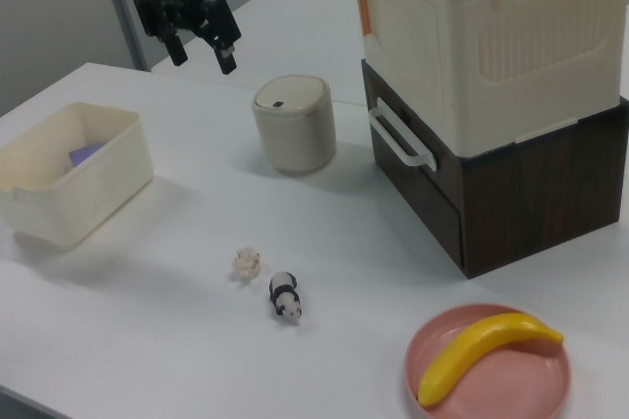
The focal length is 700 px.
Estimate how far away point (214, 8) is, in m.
0.837
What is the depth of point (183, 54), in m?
0.955
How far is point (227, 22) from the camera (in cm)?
85.4
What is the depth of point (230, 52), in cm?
88.9
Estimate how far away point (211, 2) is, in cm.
83.5
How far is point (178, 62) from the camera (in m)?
0.949
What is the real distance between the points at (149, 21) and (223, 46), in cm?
12.3
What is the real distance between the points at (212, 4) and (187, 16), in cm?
4.7
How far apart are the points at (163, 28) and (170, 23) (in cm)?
1.2
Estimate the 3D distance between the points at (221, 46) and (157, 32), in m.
0.115
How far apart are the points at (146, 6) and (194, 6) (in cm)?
9.6
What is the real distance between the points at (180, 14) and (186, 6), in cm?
1.2
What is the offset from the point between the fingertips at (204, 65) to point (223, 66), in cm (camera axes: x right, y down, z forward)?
3.4, 0.6, -3.9
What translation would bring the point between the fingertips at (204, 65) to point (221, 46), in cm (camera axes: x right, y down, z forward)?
3.4, -1.8, -5.8
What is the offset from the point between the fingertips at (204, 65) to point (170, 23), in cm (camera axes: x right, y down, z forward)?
-3.6, -5.0, -3.7
